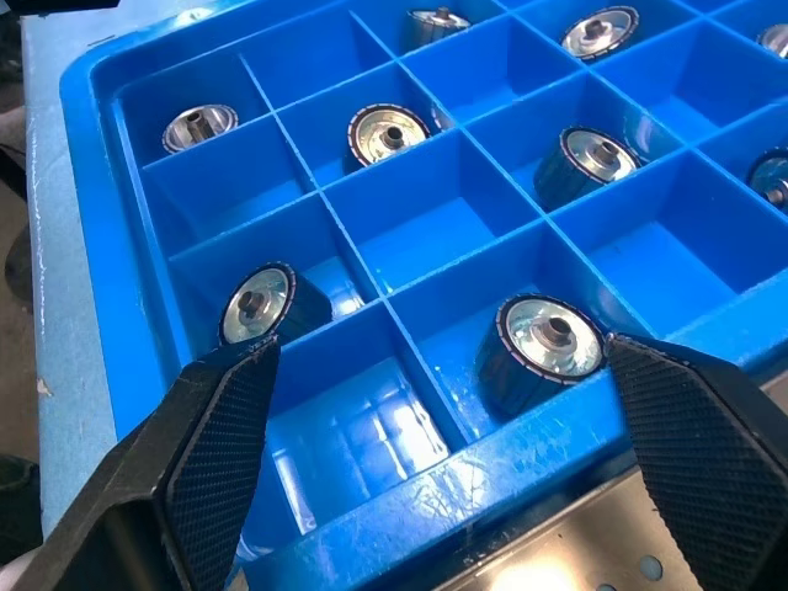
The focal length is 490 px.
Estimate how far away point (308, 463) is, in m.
0.158
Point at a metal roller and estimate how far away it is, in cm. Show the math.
Position in the image: (539, 347)
Edges: (479, 375), (587, 318)
Apparent span = √((587 - 479)² + (375 - 318)²) = 122 px
Real span ≈ 3.6 cm
Depth = focal length × real span / apparent span = 490 × 3.6 / 122 = 14.5 cm
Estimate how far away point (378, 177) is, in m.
0.178
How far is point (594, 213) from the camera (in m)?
0.162
